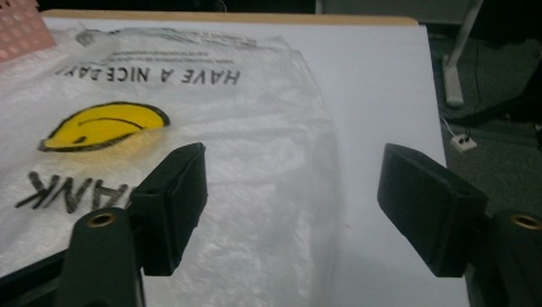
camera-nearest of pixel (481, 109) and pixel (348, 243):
pixel (348, 243)
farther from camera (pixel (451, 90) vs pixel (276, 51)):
pixel (451, 90)
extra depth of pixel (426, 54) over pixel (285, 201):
127 mm
